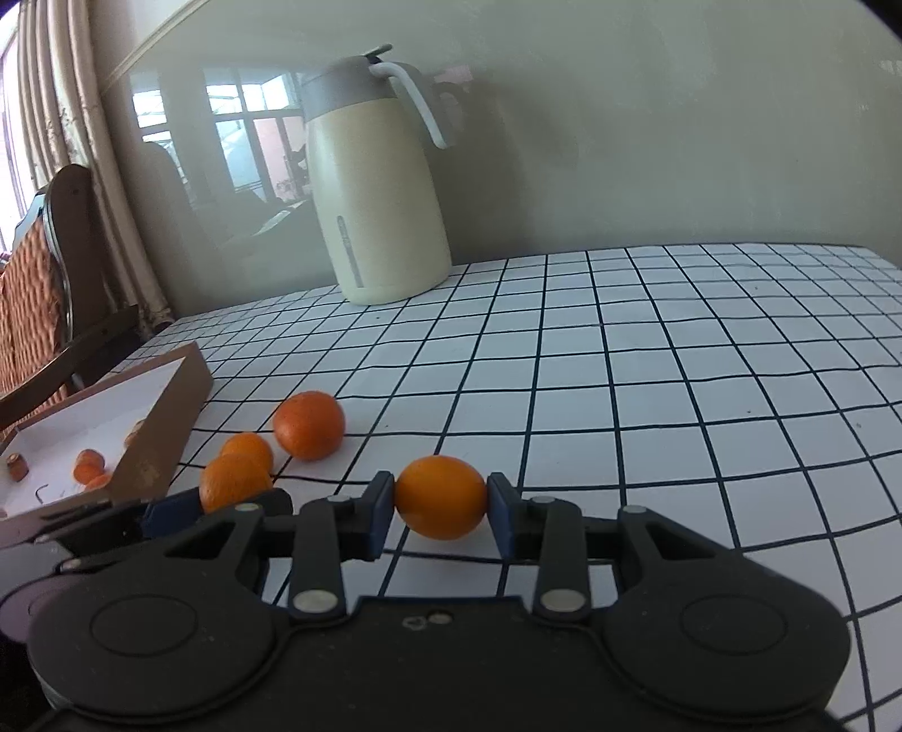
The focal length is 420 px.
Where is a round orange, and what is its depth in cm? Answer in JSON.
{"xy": [440, 494], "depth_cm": 12.6}
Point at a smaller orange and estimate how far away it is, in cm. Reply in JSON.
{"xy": [248, 443], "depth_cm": 22.1}
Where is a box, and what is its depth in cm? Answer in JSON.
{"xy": [164, 392], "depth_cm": 27.0}
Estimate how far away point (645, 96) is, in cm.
35.6
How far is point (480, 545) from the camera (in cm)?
16.3
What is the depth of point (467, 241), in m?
0.512
